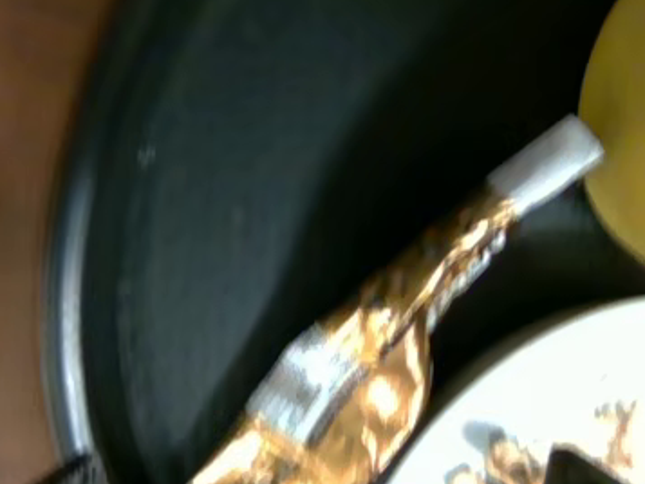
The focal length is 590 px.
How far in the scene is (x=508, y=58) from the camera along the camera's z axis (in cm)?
16.1

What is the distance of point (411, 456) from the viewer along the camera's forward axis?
6.70 inches

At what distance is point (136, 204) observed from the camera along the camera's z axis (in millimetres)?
144

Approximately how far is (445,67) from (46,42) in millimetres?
97

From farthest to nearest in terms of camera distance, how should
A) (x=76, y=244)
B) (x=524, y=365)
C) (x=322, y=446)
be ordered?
(x=524, y=365) > (x=322, y=446) > (x=76, y=244)

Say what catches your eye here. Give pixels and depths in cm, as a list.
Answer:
- gold foil wrapper [374, 390]: 14.7 cm

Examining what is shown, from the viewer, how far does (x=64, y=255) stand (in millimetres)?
126

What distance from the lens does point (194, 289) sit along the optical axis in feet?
0.508

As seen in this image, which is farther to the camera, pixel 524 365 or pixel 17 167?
pixel 524 365

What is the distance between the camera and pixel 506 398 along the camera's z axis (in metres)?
0.184

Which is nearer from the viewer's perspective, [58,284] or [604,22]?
[58,284]

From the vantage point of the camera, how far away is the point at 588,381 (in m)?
0.192

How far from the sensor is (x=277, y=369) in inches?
6.25

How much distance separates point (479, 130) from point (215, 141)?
72 millimetres

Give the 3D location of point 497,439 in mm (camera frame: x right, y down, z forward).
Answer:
(57, 65, 188)

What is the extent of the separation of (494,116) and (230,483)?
0.403 feet

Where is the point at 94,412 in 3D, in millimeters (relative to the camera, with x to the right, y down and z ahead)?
(-56, 42, 142)

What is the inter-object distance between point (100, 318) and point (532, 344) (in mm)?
118
